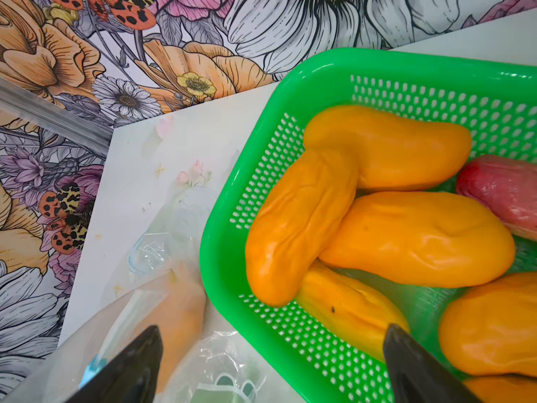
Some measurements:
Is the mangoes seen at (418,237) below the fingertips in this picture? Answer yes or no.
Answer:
no
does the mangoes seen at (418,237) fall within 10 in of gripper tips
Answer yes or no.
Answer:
yes
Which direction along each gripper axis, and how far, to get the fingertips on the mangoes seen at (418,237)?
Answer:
4.5 in right, 0.9 in down and 3.8 in forward
